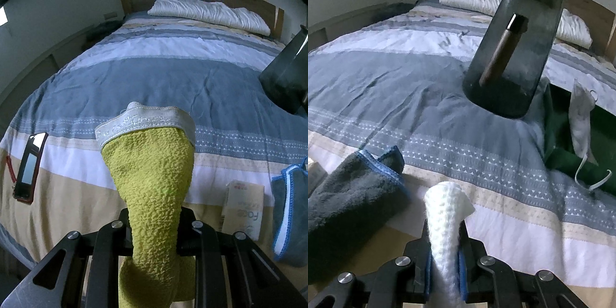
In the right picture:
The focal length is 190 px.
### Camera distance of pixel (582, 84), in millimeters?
Around 518 mm

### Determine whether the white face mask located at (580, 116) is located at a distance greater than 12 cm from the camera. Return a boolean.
True

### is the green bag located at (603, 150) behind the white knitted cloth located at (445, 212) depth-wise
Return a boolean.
True

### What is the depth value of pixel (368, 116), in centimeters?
Around 29.5 cm

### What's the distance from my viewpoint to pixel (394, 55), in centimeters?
Around 48.0 cm

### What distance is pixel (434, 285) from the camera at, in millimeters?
Around 72 mm

